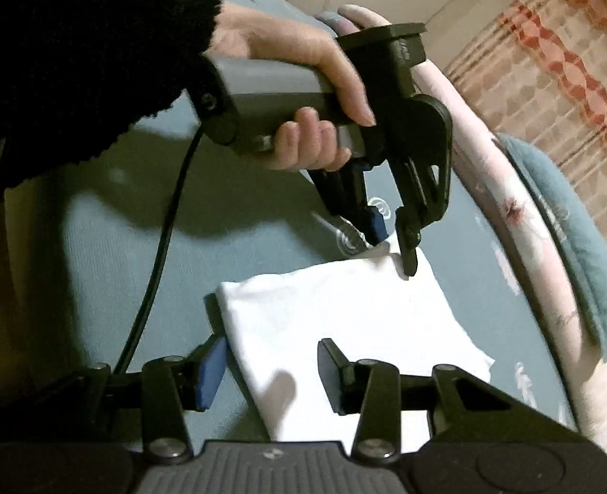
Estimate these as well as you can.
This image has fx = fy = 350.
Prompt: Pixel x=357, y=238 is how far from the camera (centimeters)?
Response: Its depth is about 30.0 cm.

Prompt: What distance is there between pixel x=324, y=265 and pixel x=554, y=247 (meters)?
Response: Around 0.865 m.

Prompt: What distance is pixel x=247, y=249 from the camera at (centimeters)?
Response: Its depth is about 20.3 cm.

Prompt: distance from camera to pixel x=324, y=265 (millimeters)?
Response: Roughly 234 mm from the viewpoint.

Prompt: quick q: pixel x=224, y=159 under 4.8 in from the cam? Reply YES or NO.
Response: NO

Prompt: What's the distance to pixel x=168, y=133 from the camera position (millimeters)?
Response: I'd estimate 214 mm.

